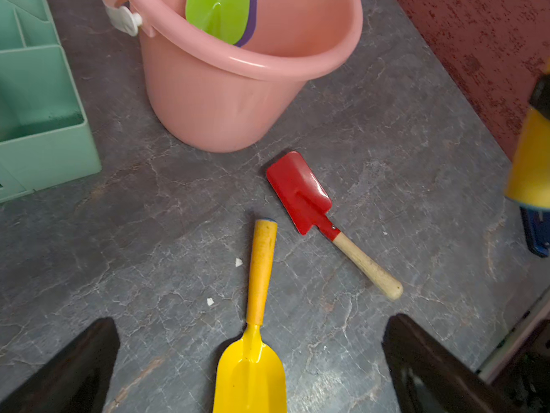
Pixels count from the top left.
the red flat-bladed spade lateral offset relative to the gripper (millimeters; use signs: + is left)	-58
tip-to-glossy yellow scoop at pixel [250, 377] offset (millimeters; use signs: + is left and up and forward)	(+0, -201, +95)
Gripper-view vertical move to the pink bucket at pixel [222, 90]	up
lateral correction for the pink bucket (millimeters; use signs: + is left)	+24
gripper advance to level with the red flat-bladed spade (millimeters)	265
tool tip to the pink bucket along axis (millimeters)	175
